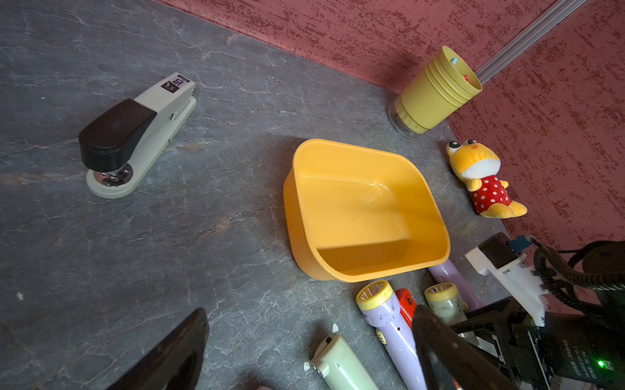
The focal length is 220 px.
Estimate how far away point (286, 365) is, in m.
0.215
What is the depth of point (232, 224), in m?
0.248
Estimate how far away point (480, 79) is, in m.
0.674
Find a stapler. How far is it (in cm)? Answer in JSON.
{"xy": [124, 140], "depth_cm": 17.7}
